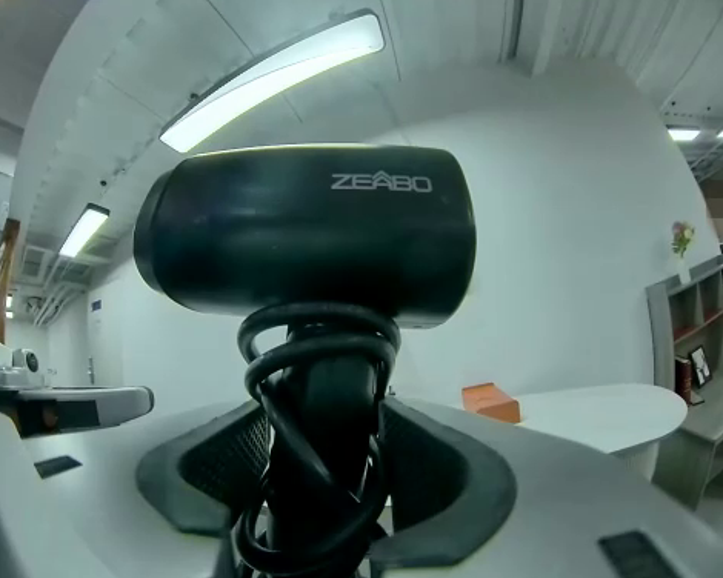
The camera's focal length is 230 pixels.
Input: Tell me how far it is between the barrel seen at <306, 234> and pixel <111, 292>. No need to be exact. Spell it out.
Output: one hundred thirty inches
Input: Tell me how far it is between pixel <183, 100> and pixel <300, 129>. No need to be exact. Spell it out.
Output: thirty-one inches
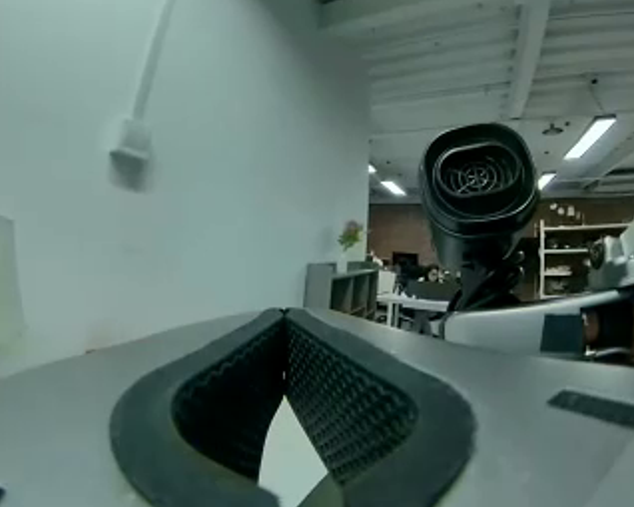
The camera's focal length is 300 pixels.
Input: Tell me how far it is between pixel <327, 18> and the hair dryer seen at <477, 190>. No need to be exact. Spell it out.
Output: seventy-four inches
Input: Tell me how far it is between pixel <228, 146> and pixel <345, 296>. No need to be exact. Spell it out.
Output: forty-five inches
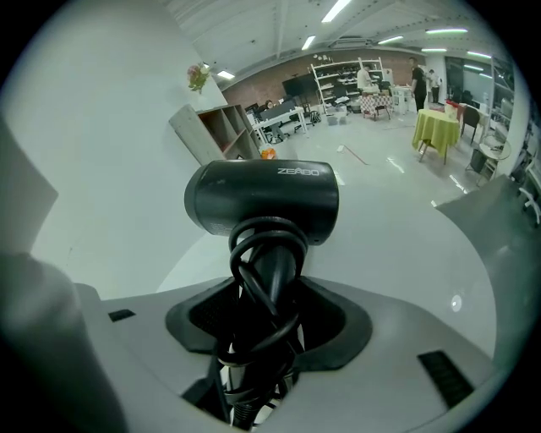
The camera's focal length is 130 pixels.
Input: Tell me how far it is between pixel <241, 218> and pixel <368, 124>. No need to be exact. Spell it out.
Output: one hundred seventy-two inches
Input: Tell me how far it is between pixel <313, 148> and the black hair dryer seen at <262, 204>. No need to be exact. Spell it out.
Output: one hundred twenty-one inches
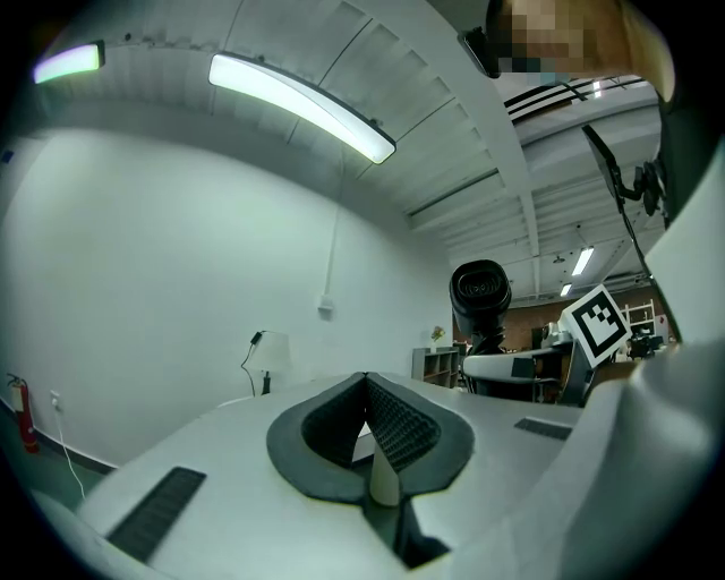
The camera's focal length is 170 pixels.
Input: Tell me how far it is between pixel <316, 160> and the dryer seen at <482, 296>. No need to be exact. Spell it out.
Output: sixty-seven inches
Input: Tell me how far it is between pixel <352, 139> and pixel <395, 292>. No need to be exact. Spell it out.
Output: fifty-one inches
